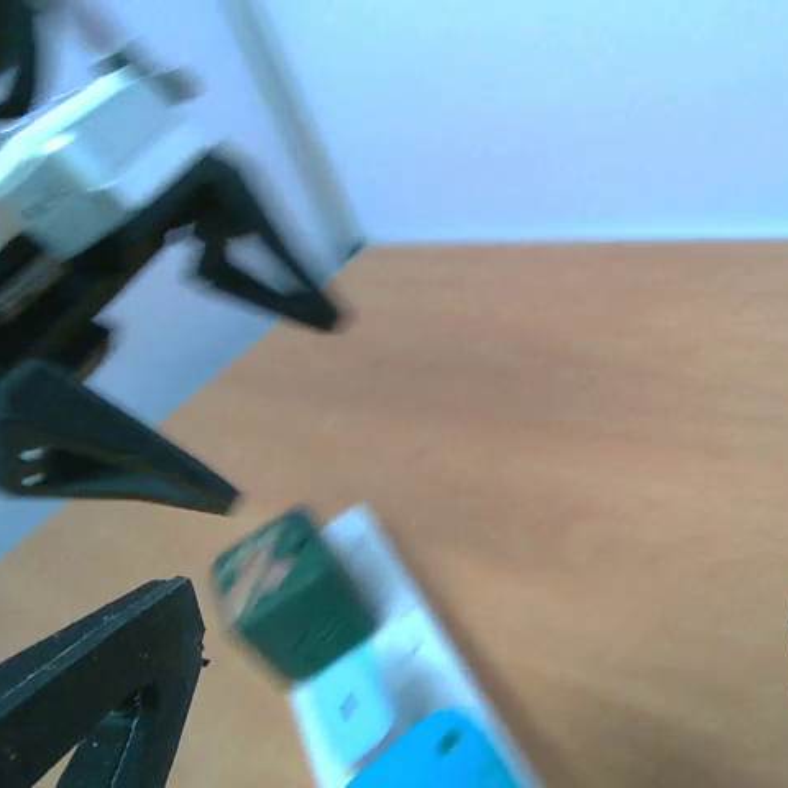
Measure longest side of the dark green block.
About 8 centimeters
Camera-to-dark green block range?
About 29 centimeters
